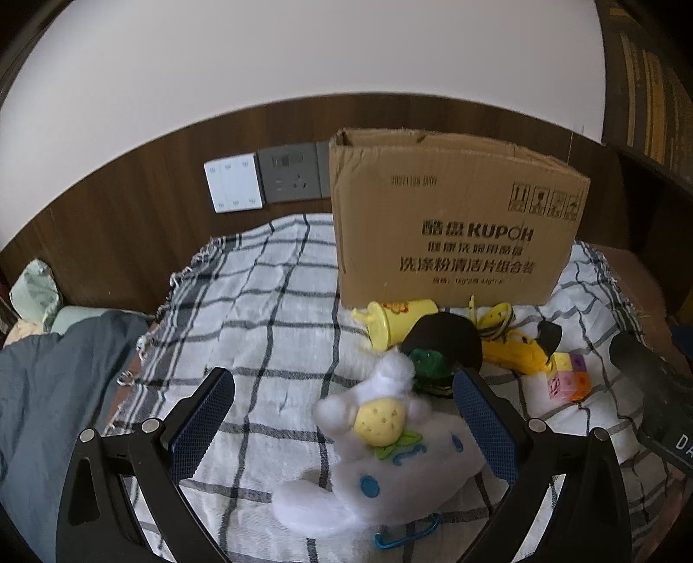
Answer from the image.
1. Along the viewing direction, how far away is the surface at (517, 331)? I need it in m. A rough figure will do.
0.22 meters or so.
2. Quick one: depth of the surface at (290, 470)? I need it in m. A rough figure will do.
I'd estimate 0.15 meters.
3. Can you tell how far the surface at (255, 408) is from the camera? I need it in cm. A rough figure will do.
Roughly 19 centimeters from the viewpoint.
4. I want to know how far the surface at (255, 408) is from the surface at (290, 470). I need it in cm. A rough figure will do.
I get 6 centimeters.
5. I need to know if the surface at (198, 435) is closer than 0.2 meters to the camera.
yes
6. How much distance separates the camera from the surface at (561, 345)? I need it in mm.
About 198 millimeters from the camera.
